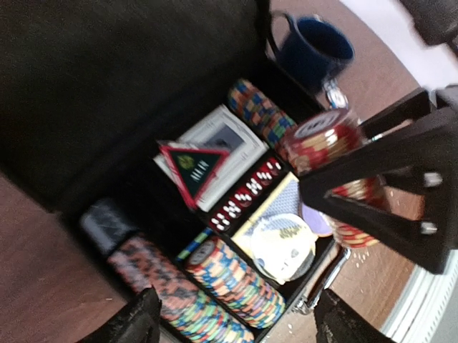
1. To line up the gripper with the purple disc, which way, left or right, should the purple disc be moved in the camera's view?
Left
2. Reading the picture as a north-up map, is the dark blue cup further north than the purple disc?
Yes
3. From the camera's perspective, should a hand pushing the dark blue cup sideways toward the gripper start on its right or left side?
Right
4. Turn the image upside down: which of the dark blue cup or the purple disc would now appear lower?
The dark blue cup
